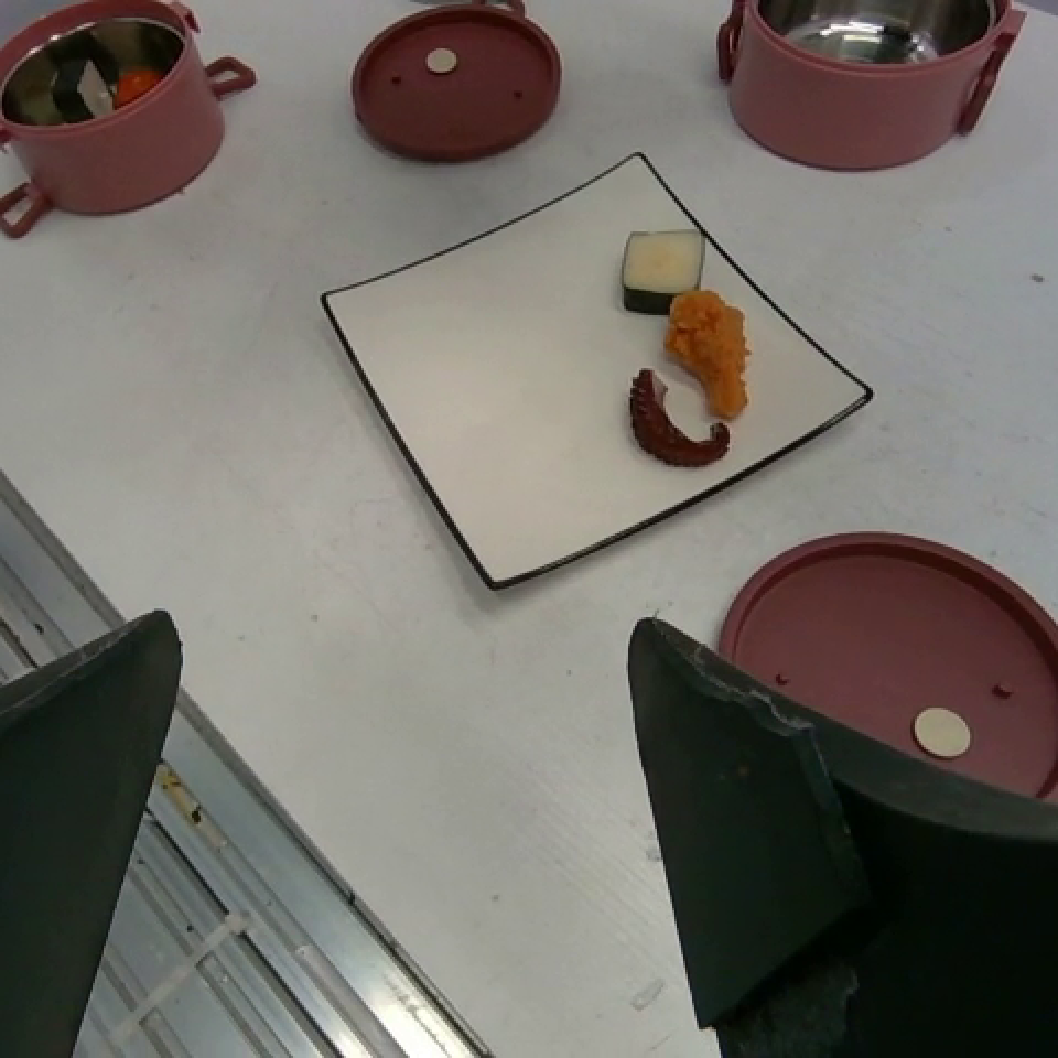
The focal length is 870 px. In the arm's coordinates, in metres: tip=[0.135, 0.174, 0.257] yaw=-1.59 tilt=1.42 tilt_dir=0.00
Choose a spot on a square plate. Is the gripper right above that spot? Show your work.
Square plate: at (497, 351)
Where the gripper would land: (497, 880)
Gap right in the image ~ 0.009 m
Gap up in the image ~ 0.271 m
Image right, in the arm's axes = (cos(yaw), sin(yaw)) = (cos(-1.59), sin(-1.59)) = (-0.019, -1.000)
Image up, in the arm's axes = (-sin(yaw), cos(yaw)) = (1.000, -0.019)
Move = gap right * image right + gap up * image up = 0.009 * (-0.019, -1.000) + 0.271 * (1.000, -0.019) = (0.271, -0.014) m
New position = tip + move = (0.135, 0.174) + (0.271, -0.014) = (0.406, 0.160) m
Distance to move = sqrt(0.271**2 + (-0.014)**2) = 0.271 m
Lined up (within 0.02 m)? 0.271 >= 0.02, so no
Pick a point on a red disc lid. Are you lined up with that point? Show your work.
Red disc lid: at (900, 638)
Where the gripper would land: (497, 880)
Gap right in the image ~ 0.183 m
Gap up in the image ~ 0.099 m
Image right, in the arm's axes = (cos(yaw), sin(yaw)) = (cos(-1.59), sin(-1.59)) = (-0.019, -1.000)
Image up, in the arm's axes = (-sin(yaw), cos(yaw)) = (1.000, -0.019)
Move = gap right * image right + gap up * image up = 0.183 * (-0.019, -1.000) + 0.099 * (1.000, -0.019) = (0.096, -0.185) m
New position = tip + move = (0.135, 0.174) + (0.096, -0.185) = (0.231, -0.011) m
Distance to move = sqrt(0.096**2 + (-0.185)**2) = 0.208 m
Lined up (within 0.02 m)? 0.208 >= 0.02, so no
